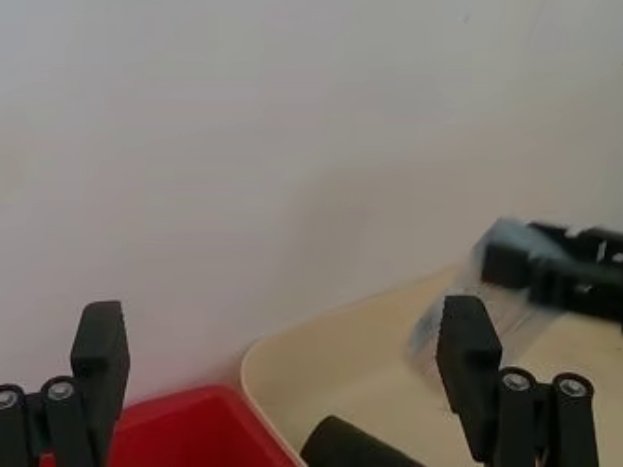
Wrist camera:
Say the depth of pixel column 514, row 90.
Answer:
about 54.6 cm
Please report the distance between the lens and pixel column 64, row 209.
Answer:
about 35.4 cm
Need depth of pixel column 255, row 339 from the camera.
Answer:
about 50.0 cm
